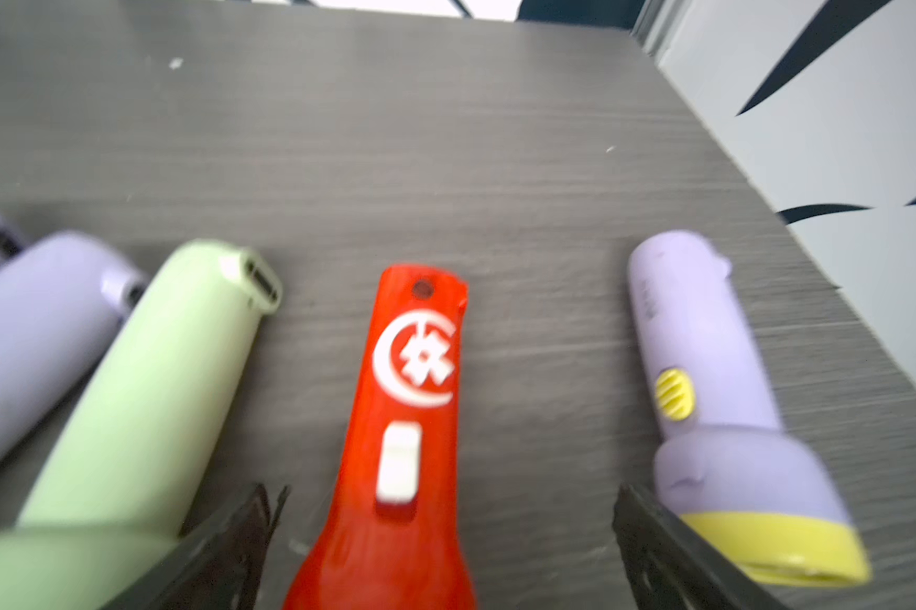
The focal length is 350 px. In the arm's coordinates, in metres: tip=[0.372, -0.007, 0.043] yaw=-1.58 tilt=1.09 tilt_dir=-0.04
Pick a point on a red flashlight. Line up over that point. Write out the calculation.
Red flashlight: pixel (383, 561)
Spot straight below the gripper: (453, 499)
Error right in the image: about -0.016 m
Error up in the image: about -0.013 m
Image right, in the arm's axes = (cos(yaw), sin(yaw)) = (cos(-1.58), sin(-1.58)) = (-0.009, -1.000)
Image up, in the arm's axes = (-sin(yaw), cos(yaw)) = (1.000, -0.009)
Move = error right * image right + error up * image up = -0.016 * (-0.009, -1.000) + (-0.013) * (1.000, -0.009) = (-0.013, 0.016) m
Target = tip + move = (0.372, -0.007) + (-0.013, 0.016) = (0.359, 0.009) m
Distance to move = sqrt((-0.013)^2 + 0.016^2) = 0.021 m
Lined up before the move (within 0.02 m)? 0.021 >= 0.02, so no
